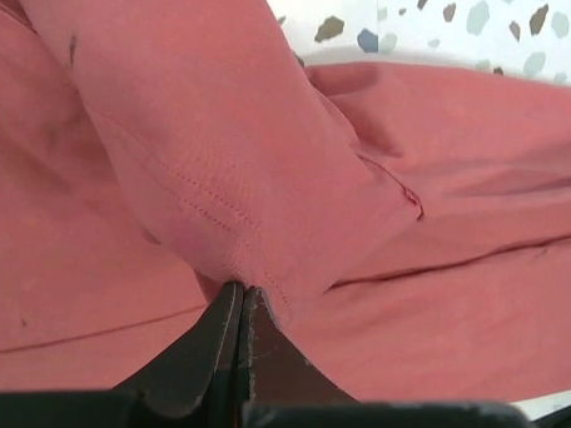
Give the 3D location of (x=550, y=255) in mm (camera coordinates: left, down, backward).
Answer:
(-207, 33, -386)

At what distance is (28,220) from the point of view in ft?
0.79

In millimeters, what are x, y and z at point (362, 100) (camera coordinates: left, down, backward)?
(-43, -63, -274)

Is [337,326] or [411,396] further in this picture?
[411,396]

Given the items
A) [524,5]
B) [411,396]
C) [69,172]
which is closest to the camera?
[69,172]

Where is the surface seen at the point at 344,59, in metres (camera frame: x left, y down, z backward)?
(-0.034, -0.089, -0.281)

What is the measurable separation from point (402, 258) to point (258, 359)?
25.7cm

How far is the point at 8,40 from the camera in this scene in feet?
0.71

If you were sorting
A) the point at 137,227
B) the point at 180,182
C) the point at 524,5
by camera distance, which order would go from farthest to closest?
1. the point at 524,5
2. the point at 137,227
3. the point at 180,182

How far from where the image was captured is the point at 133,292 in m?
0.27

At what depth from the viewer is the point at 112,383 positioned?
0.28m

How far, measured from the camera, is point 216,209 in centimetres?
16.0

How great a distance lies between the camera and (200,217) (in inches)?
6.21

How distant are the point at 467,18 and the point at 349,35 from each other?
0.08 m

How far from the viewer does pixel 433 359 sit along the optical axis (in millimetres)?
371

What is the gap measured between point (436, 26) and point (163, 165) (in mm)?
213

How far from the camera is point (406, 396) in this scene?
1.214 ft

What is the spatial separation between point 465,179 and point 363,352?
5.36 inches

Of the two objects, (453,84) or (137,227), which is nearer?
(137,227)

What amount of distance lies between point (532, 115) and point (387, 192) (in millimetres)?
136

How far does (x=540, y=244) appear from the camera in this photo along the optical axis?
0.38 m

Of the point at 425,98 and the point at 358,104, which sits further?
the point at 425,98

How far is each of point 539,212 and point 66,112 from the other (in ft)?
1.06
